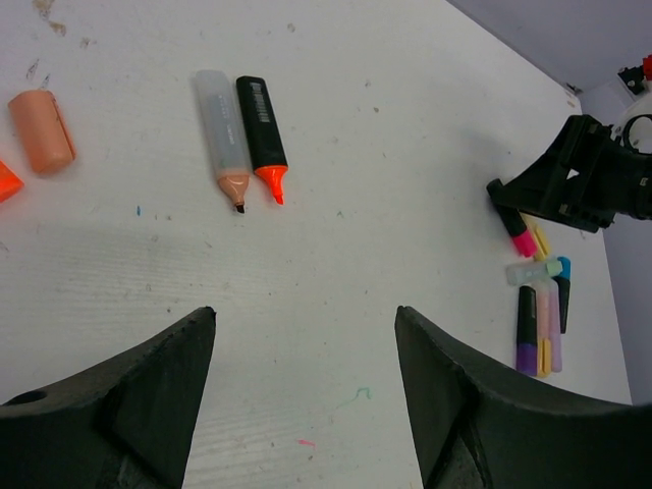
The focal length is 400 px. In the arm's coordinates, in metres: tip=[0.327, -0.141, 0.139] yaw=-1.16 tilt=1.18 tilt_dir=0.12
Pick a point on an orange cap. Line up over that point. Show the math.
Orange cap: pixel (6, 181)
Where the gripper would land: (200, 327)
Error right in the image ≈ -0.107 m
Error up in the image ≈ 0.067 m
Image right, in the arm's axes = (cos(yaw), sin(yaw)) = (cos(-1.16), sin(-1.16)) = (0.399, -0.917)
Image up, in the arm's axes = (-sin(yaw), cos(yaw)) = (0.917, 0.399)
Move = error right × image right + error up × image up = -0.107 × (0.399, -0.917) + 0.067 × (0.917, 0.399) = (0.019, 0.125) m
Target = tip + move = (0.327, -0.141) + (0.019, 0.125) = (0.346, -0.016) m
Length of the move = √(0.019² + 0.125²) = 0.126 m
Lined up already (within 0.02 m)? 0.126 ≥ 0.02, so no
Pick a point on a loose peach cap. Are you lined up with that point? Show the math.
Loose peach cap: pixel (43, 131)
Where the gripper would land: (200, 327)
Error right in the image ≈ -0.096 m
Error up in the image ≈ 0.094 m
Image right, in the arm's axes = (cos(yaw), sin(yaw)) = (cos(-1.16), sin(-1.16)) = (0.399, -0.917)
Image up, in the arm's axes = (-sin(yaw), cos(yaw)) = (0.917, 0.399)
Move = error right × image right + error up × image up = -0.096 × (0.399, -0.917) + 0.094 × (0.917, 0.399) = (0.048, 0.126) m
Target = tip + move = (0.327, -0.141) + (0.048, 0.126) = (0.375, -0.015) m
Length of the move = √(0.048² + 0.126²) = 0.135 m
Lined up (within 0.02 m)? 0.135 ≥ 0.02, so no
